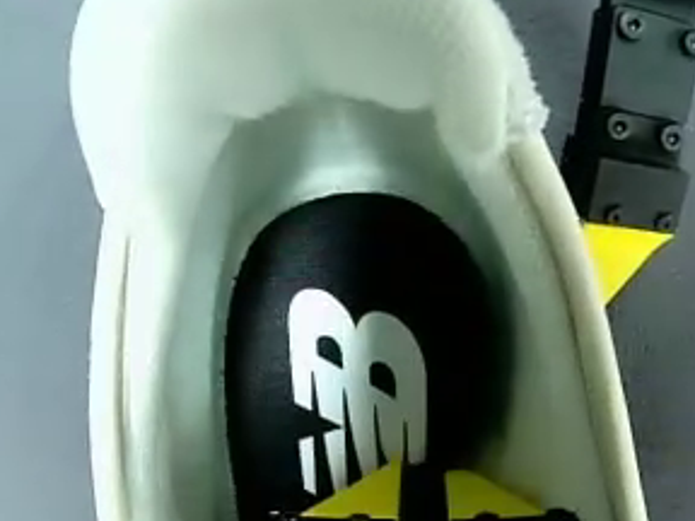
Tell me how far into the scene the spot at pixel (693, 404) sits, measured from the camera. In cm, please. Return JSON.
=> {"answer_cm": 12.0}
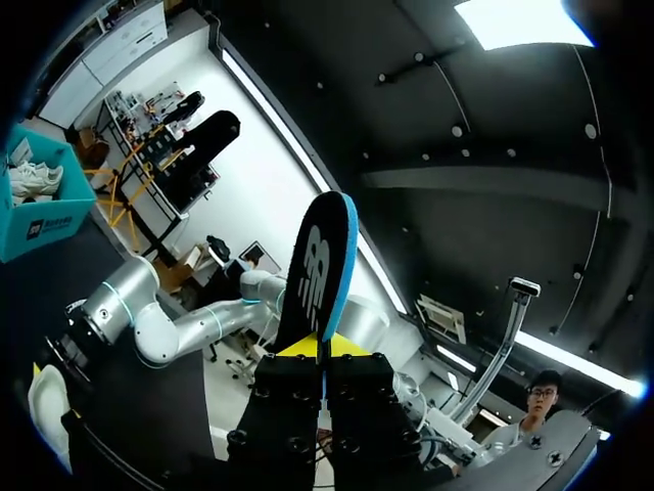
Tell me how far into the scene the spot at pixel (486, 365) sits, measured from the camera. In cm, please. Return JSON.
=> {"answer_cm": 309.2}
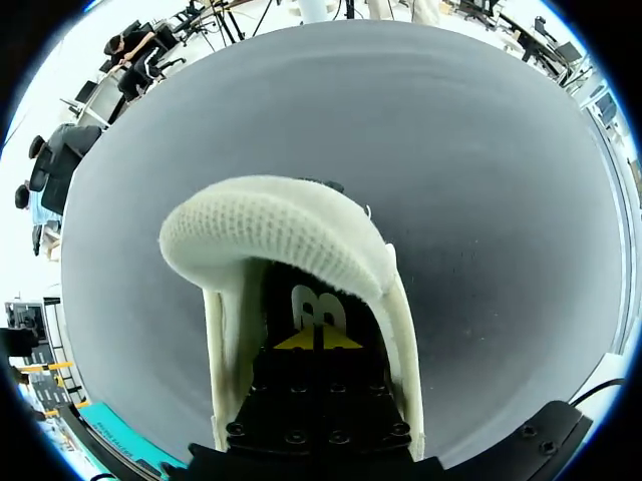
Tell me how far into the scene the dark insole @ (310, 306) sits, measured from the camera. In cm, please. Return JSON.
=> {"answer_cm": 11.1}
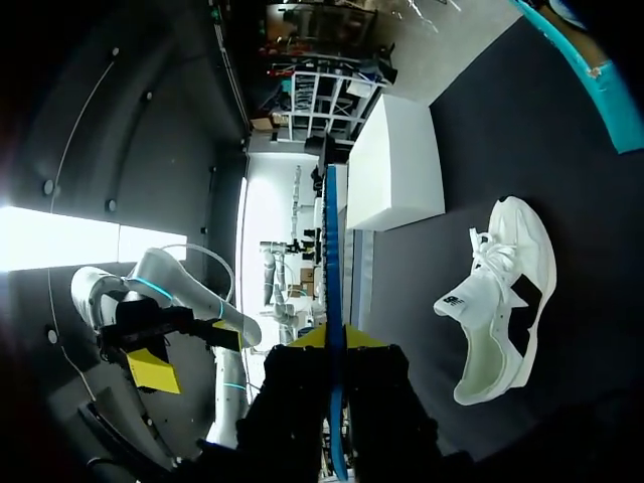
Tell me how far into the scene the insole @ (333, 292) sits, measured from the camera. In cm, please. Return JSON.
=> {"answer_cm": 8.4}
